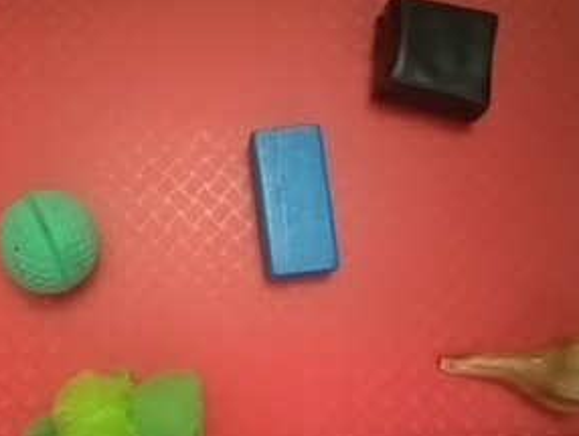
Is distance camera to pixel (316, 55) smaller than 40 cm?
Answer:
Yes.
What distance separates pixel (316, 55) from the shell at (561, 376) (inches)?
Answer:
6.8 in.
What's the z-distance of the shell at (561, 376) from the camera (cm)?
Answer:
28.0 cm.
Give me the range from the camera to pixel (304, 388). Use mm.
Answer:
283 mm.
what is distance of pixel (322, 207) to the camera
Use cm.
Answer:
29.0 cm.
